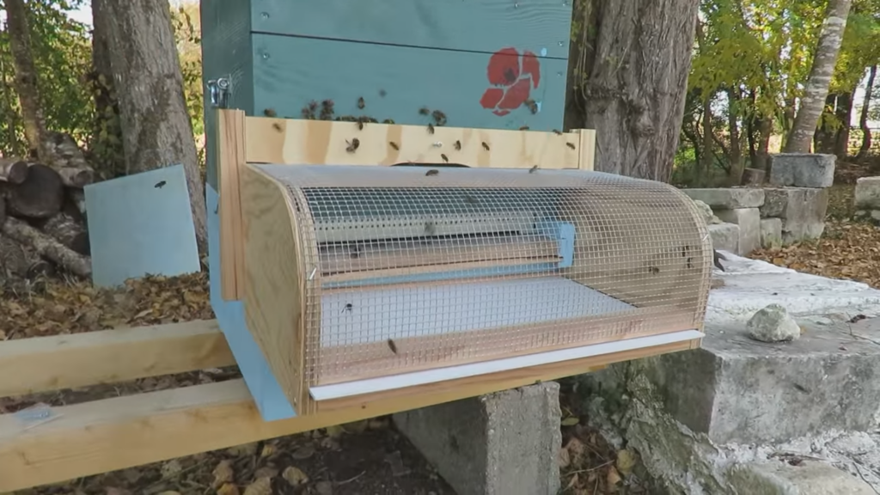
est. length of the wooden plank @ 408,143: 393 millimeters
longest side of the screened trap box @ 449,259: 545 millimeters
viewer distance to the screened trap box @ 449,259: 862 millimeters
